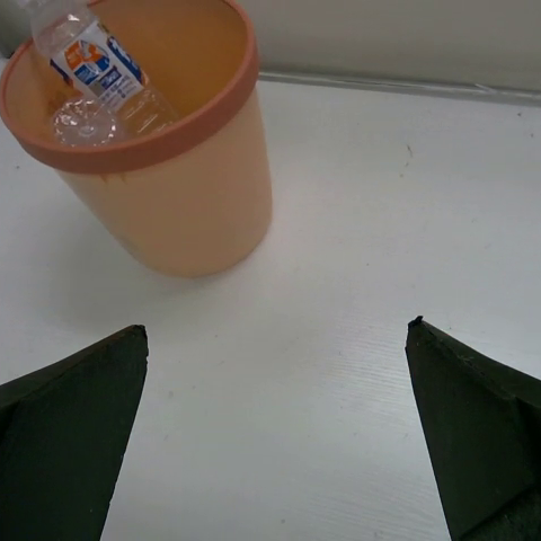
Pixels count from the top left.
Q: How far apart are the jaw tips and the orange bin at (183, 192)? Tell me briefly.
A: roughly 28.6 cm
